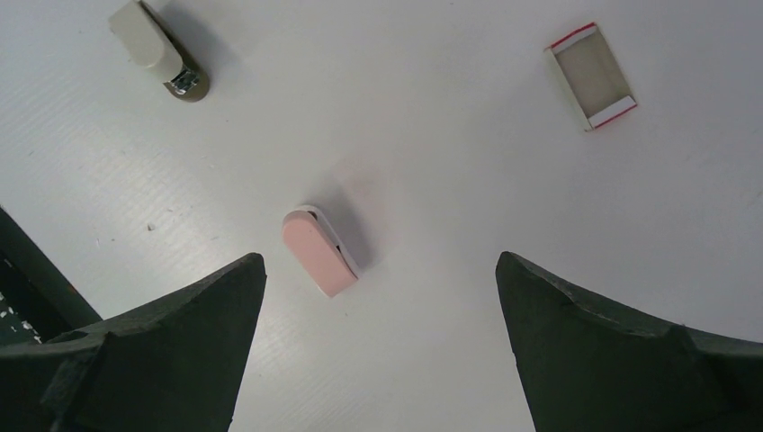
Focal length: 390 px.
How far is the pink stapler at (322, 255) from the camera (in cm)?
25.3
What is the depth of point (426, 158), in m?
0.279
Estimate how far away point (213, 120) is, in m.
0.272
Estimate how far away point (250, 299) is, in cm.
13.2
